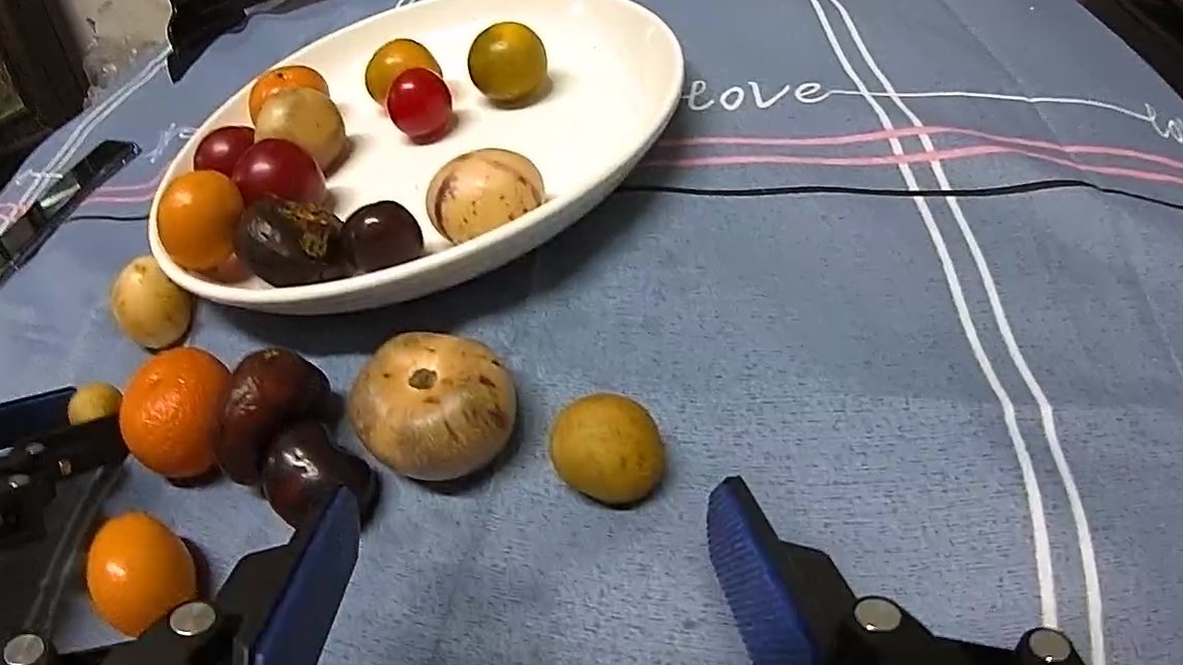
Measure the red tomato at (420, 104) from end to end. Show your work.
True size ≈ 3.0 cm
Endpoints: (400, 130), (442, 78)
Size in the image = sqrt((442 - 400)^2 + (130 - 78)^2) = 67 px
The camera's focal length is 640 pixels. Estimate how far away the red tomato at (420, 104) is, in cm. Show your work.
Distance = focal length * true size / size in the image = 640 * 3.0 / 67 = 28.7 cm
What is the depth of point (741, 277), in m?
0.20
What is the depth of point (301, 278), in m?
0.21
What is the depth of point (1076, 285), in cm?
15.6
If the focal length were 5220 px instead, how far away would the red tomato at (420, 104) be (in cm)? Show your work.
Distance = focal length * true size / size in the image = 5220 * 3.0 / 67 = 233.7 cm
